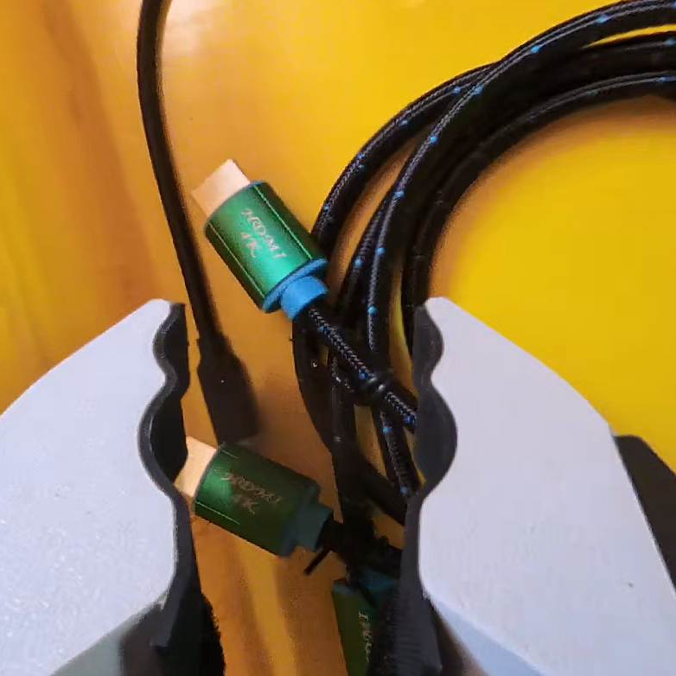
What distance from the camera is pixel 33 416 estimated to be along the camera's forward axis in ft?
0.307

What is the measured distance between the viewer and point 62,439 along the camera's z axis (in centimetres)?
8.9

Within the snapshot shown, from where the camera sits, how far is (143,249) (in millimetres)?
182

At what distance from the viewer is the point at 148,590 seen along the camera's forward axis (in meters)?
0.070

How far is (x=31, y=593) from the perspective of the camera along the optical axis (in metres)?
0.069

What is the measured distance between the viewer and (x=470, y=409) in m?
0.097

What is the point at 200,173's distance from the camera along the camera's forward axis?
0.180 meters
